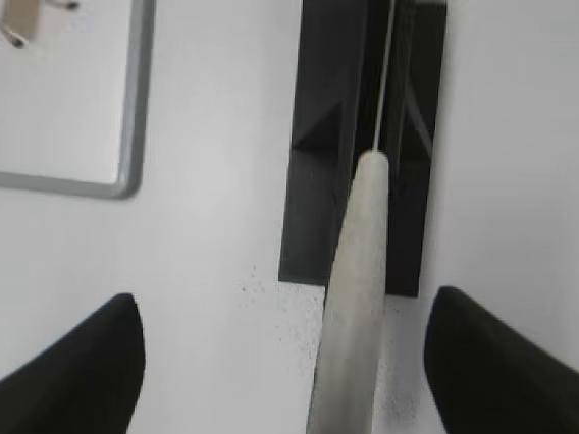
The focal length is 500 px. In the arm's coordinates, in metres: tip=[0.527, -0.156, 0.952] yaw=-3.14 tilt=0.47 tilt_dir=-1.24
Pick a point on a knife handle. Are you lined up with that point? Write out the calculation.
Knife handle: at (356, 307)
Where the gripper would land: (327, 274)
Offset right in the image: about 0.017 m
Offset up in the image: about 0.003 m
Image right, in the arm's axes = (cos(yaw), sin(yaw)) = (cos(-3.14), sin(-3.14)) = (-1.000, -0.002)
Image up, in the arm's axes = (-sin(yaw), cos(yaw)) = (0.002, -1.000)
Move = offset right * image right + offset up * image up = 0.017 * (-1.000, -0.002) + 0.003 * (0.002, -1.000) = (-0.017, -0.003) m
New position = tip + move = (0.527, -0.156) + (-0.017, -0.003) = (0.510, -0.159) m
Distance to move = sqrt((-0.017)^2 + (-0.003)^2) = 0.017 m
Lined up (within 0.02 m)? 0.017 < 0.02, so yes
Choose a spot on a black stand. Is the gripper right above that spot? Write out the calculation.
Black stand: at (320, 153)
Where the gripper would land: (327, 274)
Offset right in the image: about -0.003 m
Offset up in the image: about 0.069 m
Image right, in the arm's axes = (cos(yaw), sin(yaw)) = (cos(-3.14), sin(-3.14)) = (-1.000, -0.002)
Image up, in the arm's axes = (-sin(yaw), cos(yaw)) = (0.002, -1.000)
Move = offset right * image right + offset up * image up = -0.003 * (-1.000, -0.002) + 0.069 * (0.002, -1.000) = (0.003, -0.069) m
New position = tip + move = (0.527, -0.156) + (0.003, -0.069) = (0.530, -0.225) m
Distance to move = sqrt(0.003^2 + (-0.069)^2) = 0.069 m
Lined up (within 0.02 m)? 0.069 >= 0.02, so no
